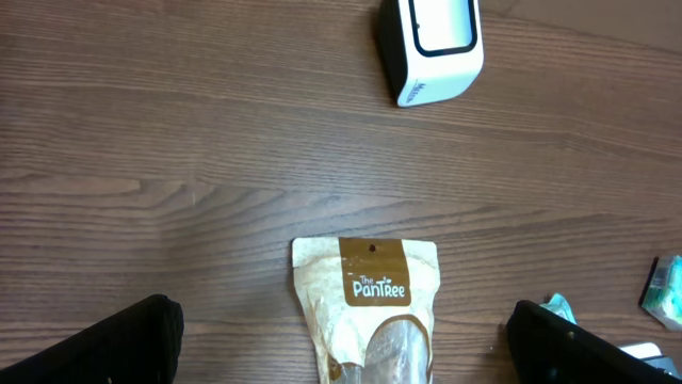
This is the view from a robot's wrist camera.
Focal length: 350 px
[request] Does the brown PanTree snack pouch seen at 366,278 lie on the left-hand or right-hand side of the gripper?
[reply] right
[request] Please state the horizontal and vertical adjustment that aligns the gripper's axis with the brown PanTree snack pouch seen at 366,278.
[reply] right: 2.1 centimeters, then down: 13.6 centimeters
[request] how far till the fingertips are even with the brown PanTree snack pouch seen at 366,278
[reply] 17.8 centimeters
